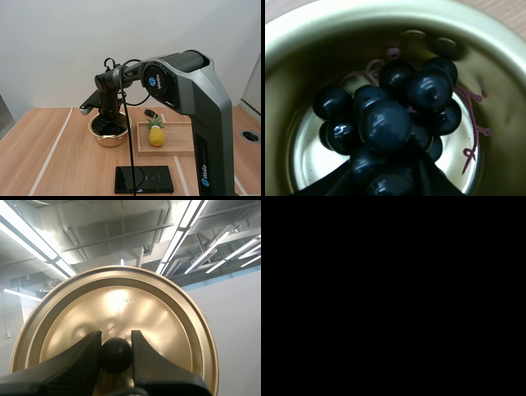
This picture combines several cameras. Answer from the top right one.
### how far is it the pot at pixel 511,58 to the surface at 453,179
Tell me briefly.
roughly 10.6 cm

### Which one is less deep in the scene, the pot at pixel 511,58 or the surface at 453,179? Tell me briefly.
the pot at pixel 511,58

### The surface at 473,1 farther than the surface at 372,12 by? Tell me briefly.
Roughly 7.2 cm farther from the camera.

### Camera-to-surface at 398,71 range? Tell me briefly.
I'd estimate 11.6 cm.

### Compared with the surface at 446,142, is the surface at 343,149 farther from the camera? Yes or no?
no

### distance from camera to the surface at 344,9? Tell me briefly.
8.2 cm.

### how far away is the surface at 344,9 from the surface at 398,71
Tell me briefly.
I'd say 4.3 cm.

